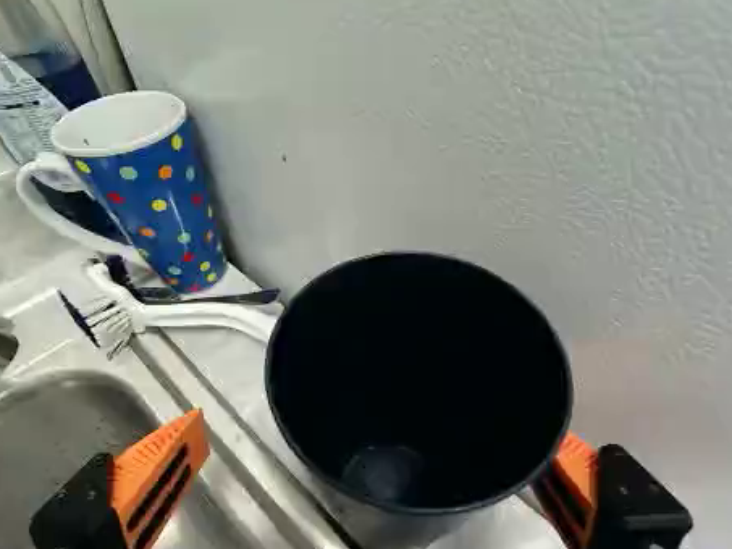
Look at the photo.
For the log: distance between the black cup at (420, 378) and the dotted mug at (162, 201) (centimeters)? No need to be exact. 23
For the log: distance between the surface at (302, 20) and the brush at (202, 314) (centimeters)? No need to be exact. 22
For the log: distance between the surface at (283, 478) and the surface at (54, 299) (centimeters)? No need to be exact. 29
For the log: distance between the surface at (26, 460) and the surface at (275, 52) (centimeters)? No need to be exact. 38
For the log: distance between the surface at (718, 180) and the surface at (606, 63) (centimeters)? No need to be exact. 4
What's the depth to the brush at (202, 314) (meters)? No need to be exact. 0.31
